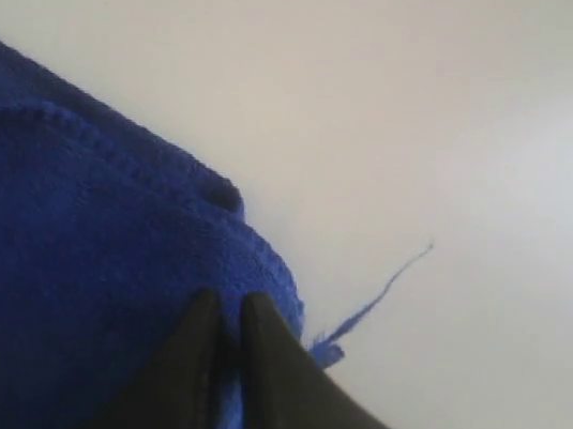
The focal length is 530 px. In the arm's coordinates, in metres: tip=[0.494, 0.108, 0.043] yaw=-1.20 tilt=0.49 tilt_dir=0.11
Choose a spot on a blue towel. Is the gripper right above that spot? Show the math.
Blue towel: at (55, 232)
Where the gripper would land: (208, 312)
Gap right in the image ≈ -0.043 m
Gap up in the image ≈ 0.022 m
Image right, in the arm's axes = (cos(yaw), sin(yaw)) = (cos(-1.20), sin(-1.20)) = (0.362, -0.932)
Image up, in the arm's axes = (-sin(yaw), cos(yaw)) = (0.932, 0.362)
Move = gap right × image right + gap up × image up = -0.043 × (0.362, -0.932) + 0.022 × (0.932, 0.362) = (0.005, 0.048) m
Target = tip + move = (0.494, 0.108) + (0.005, 0.048) = (0.499, 0.156) m
Distance to move = √(0.005² + 0.048²) = 0.048 m
Lined up (within 0.02 m)? 0.048 ≥ 0.02, so no
